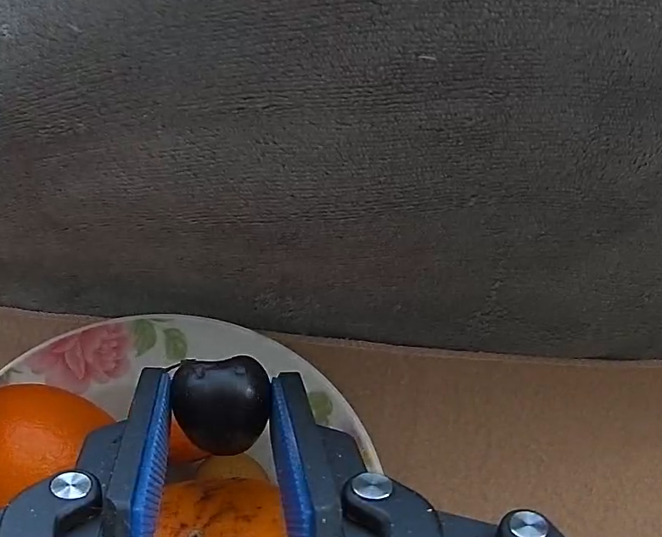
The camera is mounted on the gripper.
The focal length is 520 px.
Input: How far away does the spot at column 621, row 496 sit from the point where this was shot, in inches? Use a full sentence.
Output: Looking through the camera, the spot at column 621, row 496 is about 7 in away.
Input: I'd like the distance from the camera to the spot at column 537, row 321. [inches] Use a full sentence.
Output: In this image, the depth of the spot at column 537, row 321 is roughly 7 in.
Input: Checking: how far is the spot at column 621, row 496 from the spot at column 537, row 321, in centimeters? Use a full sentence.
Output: The spot at column 621, row 496 and the spot at column 537, row 321 are 8 cm apart.
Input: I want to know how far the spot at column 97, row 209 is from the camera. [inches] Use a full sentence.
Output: Relative to the camera, the spot at column 97, row 209 sits at a depth of 6 in.
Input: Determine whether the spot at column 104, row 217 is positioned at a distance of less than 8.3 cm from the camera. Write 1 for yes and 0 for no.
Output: 0
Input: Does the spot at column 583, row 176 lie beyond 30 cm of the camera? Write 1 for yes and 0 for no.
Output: 0
